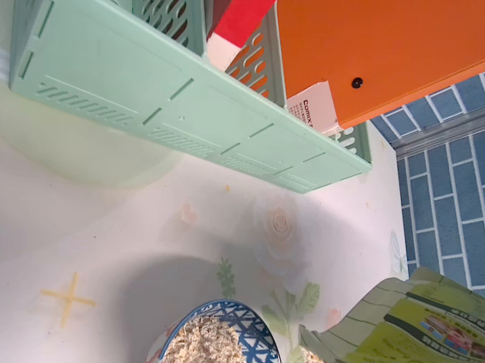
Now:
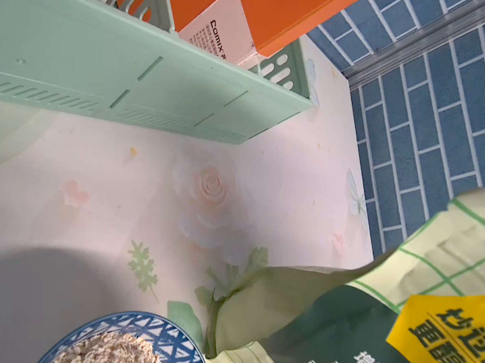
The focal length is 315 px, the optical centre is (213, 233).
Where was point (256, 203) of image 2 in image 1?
[313, 245]
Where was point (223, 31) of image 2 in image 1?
[313, 108]
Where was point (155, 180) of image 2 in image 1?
[240, 212]
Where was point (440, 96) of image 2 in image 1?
[484, 174]
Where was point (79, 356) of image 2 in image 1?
[198, 327]
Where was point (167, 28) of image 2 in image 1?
[282, 106]
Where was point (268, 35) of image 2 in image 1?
[348, 115]
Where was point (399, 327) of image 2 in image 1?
moved
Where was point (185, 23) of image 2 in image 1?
[282, 99]
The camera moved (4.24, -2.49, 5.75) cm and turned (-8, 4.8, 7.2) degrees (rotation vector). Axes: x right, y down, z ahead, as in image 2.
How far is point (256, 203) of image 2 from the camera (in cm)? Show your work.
In image 1: (313, 245)
Lens distortion: small
Without the rotation = (313, 245) rotated by (8, -4.8, -7.2) degrees = (283, 190)
Shift in x = 283 - 256 = 27 px
Pixels from centre = 283 - 213 = 70 px
Depth = (focal length · move right - pixels from centre · move ahead) / shift = (315 · 4.24 - 70 · 5.75) / 27 = (1335.6 - 402.5) / 27 = 933.1 / 27 = 34.6 cm
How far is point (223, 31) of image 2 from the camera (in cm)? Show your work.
In image 1: (313, 108)
Lens distortion: small, but non-square pixels can throw off triangulation
Depth by eye ≈ 21.0 cm
